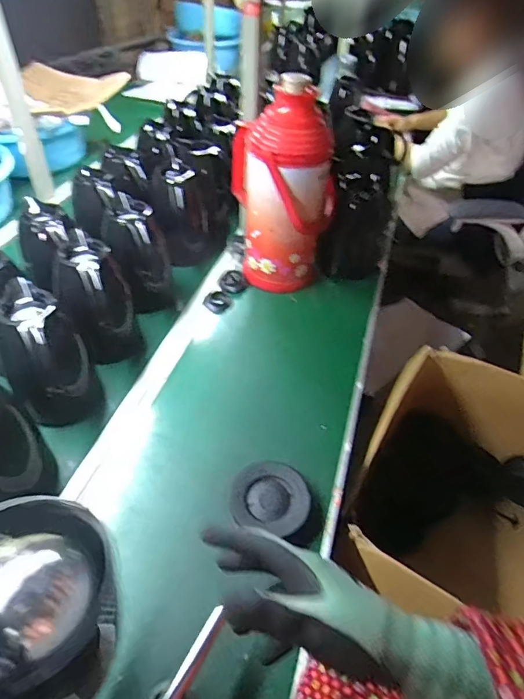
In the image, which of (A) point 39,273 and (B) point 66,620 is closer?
(B) point 66,620

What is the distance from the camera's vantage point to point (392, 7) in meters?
1.776

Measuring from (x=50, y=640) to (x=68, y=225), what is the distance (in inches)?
25.66

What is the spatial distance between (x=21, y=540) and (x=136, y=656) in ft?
0.857

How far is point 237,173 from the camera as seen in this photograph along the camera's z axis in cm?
91.7

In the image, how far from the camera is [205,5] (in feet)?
5.652

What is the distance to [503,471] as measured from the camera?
989 mm

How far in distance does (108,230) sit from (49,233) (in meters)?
0.098

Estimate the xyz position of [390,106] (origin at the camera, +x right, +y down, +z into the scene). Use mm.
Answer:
(519, -979, 1808)

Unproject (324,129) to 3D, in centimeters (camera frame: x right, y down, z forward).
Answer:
(10.6, -37.3, 76.1)

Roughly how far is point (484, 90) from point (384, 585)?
1406mm

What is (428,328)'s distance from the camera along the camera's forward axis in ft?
4.980

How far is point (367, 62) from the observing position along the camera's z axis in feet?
6.179

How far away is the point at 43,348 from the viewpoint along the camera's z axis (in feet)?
1.906

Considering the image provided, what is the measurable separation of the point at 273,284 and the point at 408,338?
87.2cm

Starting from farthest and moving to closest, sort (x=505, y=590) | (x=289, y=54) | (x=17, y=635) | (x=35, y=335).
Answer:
(x=289, y=54) > (x=505, y=590) > (x=35, y=335) > (x=17, y=635)

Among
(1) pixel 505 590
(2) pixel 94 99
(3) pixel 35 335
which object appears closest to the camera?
(3) pixel 35 335

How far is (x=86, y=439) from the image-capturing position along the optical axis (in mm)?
700

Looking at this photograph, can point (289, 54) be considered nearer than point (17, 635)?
No

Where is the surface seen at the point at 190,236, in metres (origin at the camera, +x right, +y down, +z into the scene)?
(-0.161, -0.253, 1.008)

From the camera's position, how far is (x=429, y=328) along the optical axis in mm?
1513

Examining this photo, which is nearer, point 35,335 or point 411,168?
point 35,335

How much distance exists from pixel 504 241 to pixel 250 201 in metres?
1.045
